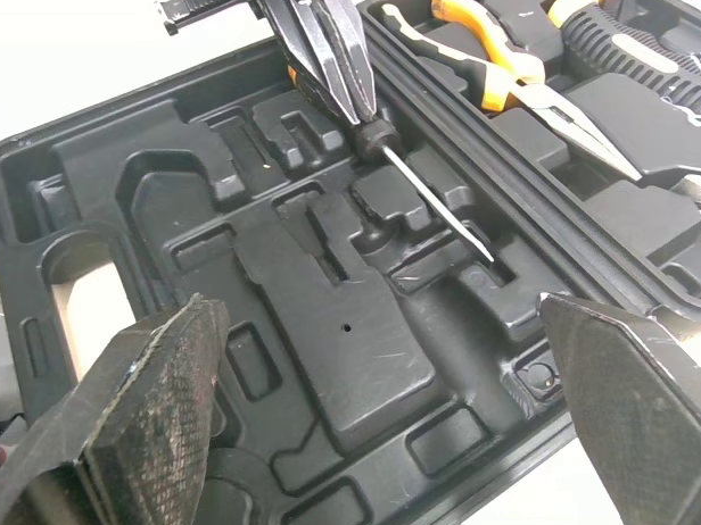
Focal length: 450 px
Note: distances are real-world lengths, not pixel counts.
The distance of the point at (673,449) from the point at (431,59) is about 20.6 cm.
The depth of the point at (181,486) is 7.0 cm.
Seen from the camera, of the point at (431,59) and the point at (443,324) the further one is the point at (431,59).
From the viewpoint, the point at (562,236) is farther than the point at (673,449) by approximately 10.4 cm.
The depth of the point at (629,111) minus the depth of the point at (623,285) comes out to 4.3 cm.
